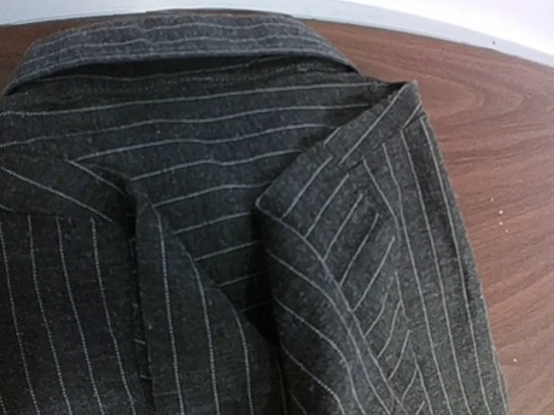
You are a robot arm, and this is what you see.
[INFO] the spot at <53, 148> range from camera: 13 centimeters.
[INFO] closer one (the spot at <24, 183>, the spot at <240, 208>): The spot at <24, 183>.
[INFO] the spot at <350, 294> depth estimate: 16 centimeters.
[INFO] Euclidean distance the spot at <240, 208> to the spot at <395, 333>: 9 centimeters.
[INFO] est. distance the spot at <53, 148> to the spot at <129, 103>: 4 centimeters.
